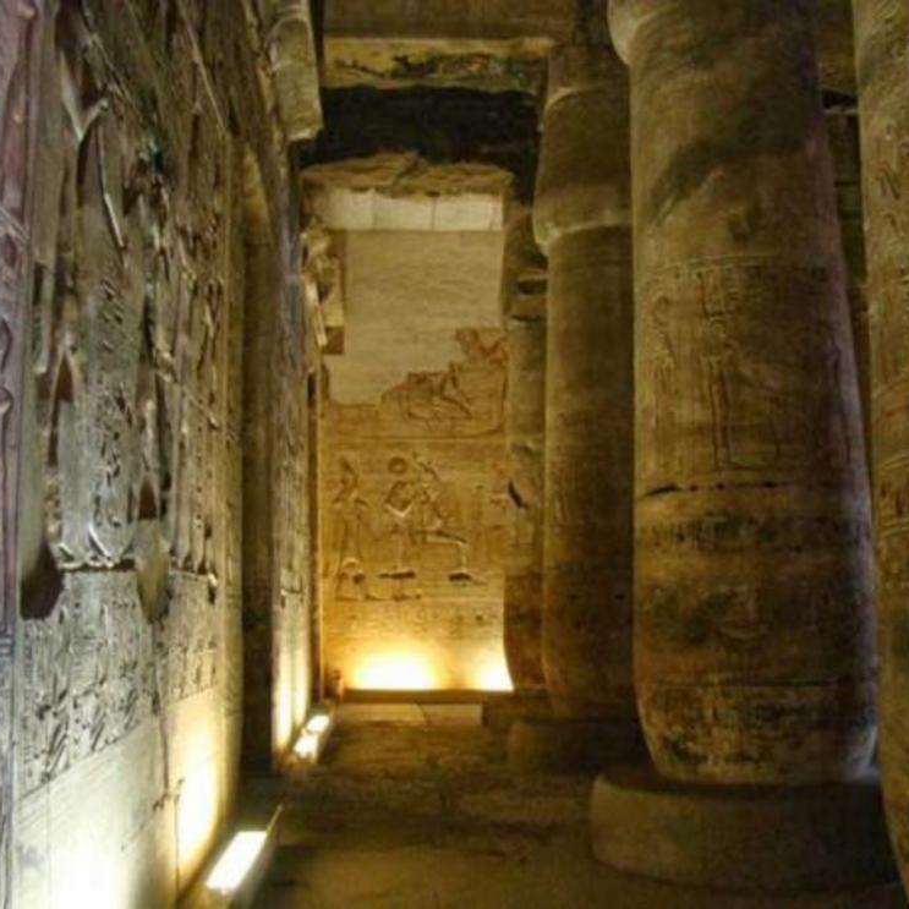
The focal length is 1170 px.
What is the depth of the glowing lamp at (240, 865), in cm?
469.9
